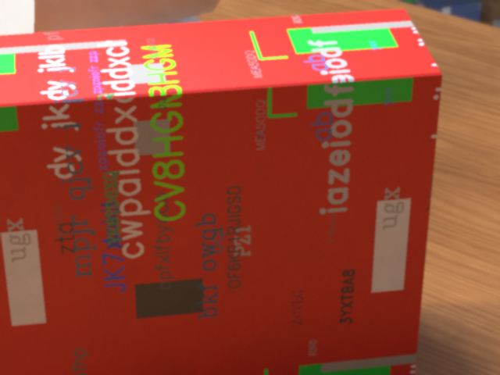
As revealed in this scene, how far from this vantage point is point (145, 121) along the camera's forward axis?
1.637ft

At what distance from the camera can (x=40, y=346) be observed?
1.800ft

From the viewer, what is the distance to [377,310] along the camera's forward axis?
566mm

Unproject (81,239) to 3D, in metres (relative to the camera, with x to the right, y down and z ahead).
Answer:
(-0.065, 0.020, 0.523)

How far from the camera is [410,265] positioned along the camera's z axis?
55.5 centimetres

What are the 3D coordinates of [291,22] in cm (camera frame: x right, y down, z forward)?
(1.7, -6.7, 54.3)

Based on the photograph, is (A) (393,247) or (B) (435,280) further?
(B) (435,280)

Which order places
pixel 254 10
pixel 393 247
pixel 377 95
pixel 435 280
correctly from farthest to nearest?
1. pixel 254 10
2. pixel 435 280
3. pixel 393 247
4. pixel 377 95

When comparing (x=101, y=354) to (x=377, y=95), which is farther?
(x=101, y=354)

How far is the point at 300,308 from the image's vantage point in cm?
55.9

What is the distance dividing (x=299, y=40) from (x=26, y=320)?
156 mm

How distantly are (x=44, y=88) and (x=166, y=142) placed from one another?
1.94 inches

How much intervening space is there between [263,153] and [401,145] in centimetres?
5.4

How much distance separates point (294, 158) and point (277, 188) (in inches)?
0.57

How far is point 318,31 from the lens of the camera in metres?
0.536

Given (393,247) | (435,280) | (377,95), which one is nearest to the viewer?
(377,95)

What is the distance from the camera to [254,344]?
1.856 ft

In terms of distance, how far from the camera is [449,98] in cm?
80.4

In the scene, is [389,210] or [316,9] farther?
[316,9]

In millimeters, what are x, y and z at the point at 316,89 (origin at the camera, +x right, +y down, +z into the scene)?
(25, -37, 503)

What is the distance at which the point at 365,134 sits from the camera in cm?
51.7

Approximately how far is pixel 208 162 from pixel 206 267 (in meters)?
0.049

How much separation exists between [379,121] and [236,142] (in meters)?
0.055
